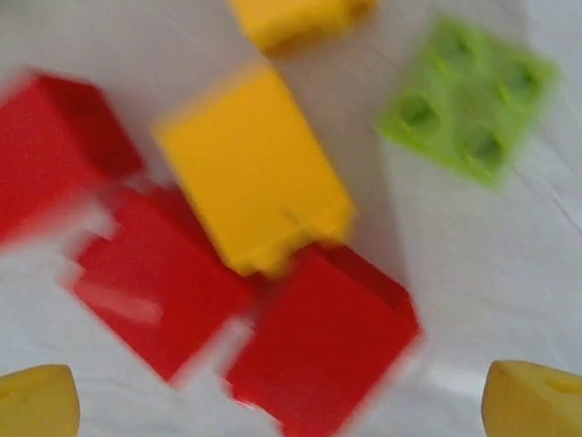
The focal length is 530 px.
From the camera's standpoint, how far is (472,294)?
0.15 m

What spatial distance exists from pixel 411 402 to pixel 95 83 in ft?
0.43

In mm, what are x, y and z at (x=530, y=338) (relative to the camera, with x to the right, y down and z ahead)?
(65, 32, 147)

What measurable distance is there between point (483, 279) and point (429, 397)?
37 mm

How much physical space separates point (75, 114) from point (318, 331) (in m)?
0.08

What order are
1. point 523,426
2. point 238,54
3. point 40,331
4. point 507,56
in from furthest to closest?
point 40,331 > point 238,54 > point 507,56 > point 523,426

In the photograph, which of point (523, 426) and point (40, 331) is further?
point (40, 331)

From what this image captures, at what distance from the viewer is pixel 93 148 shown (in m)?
0.13

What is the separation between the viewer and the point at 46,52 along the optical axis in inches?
6.09

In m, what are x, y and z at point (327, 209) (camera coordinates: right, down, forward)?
(0.008, -0.002, 0.118)

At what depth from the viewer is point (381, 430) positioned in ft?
0.51

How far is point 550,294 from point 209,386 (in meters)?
0.10

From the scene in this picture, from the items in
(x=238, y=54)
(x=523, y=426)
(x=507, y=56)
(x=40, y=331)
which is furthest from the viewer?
(x=40, y=331)

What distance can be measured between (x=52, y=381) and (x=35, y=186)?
0.196 feet

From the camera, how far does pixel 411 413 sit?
0.15 m

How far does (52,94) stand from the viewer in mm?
126

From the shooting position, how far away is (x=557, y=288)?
0.474ft

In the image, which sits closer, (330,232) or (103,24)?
(330,232)

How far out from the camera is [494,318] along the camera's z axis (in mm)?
147

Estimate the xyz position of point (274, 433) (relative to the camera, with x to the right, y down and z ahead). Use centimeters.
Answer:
(-0.5, 6.4, 16.0)

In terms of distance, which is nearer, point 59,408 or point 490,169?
point 59,408

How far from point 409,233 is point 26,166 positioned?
0.10 m

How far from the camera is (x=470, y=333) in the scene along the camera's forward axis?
0.15 m
